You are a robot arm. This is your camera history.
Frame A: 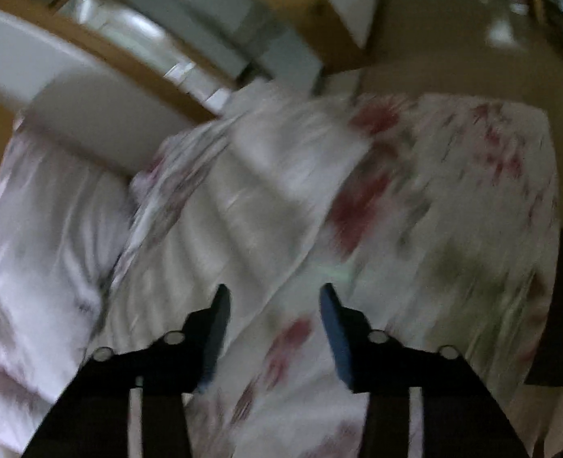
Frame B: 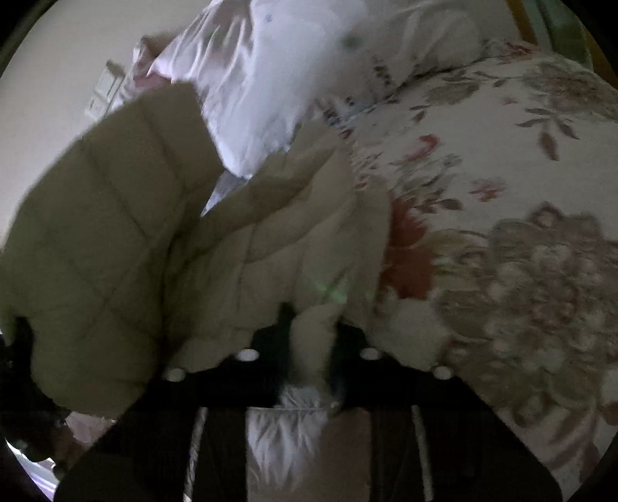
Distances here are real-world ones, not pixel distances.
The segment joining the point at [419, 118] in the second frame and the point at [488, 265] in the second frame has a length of 0.197 meters.
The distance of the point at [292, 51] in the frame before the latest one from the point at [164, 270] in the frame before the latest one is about 1.166 meters.
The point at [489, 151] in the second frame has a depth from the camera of 0.141 meters.
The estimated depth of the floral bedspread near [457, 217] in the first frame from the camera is 0.111 meters.
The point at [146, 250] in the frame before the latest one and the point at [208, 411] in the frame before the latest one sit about 0.231 meters from each other.
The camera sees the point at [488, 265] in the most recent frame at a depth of 0.110 meters.
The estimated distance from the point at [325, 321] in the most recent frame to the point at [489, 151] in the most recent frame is 0.188 meters.
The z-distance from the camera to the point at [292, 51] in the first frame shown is 0.974 meters.
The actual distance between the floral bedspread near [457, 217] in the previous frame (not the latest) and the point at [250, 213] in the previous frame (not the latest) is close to 0.144 meters.
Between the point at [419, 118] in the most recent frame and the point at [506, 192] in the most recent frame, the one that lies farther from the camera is the point at [419, 118] in the most recent frame.
